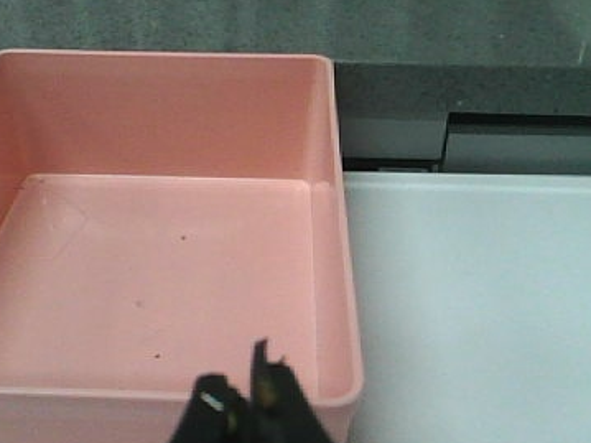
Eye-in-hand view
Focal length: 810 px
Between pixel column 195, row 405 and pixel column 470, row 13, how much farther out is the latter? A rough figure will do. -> About 568 mm
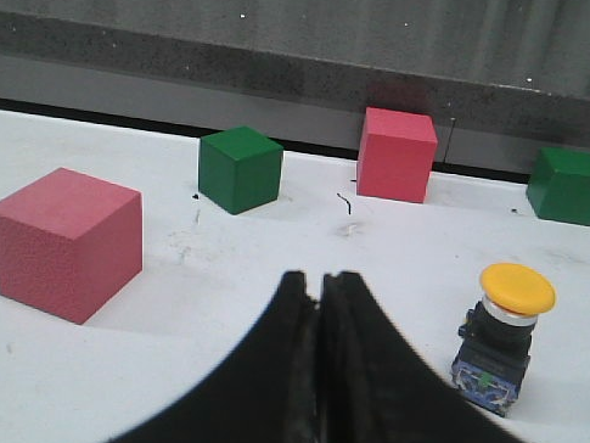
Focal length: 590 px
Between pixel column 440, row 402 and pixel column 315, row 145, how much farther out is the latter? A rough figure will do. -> About 512 mm
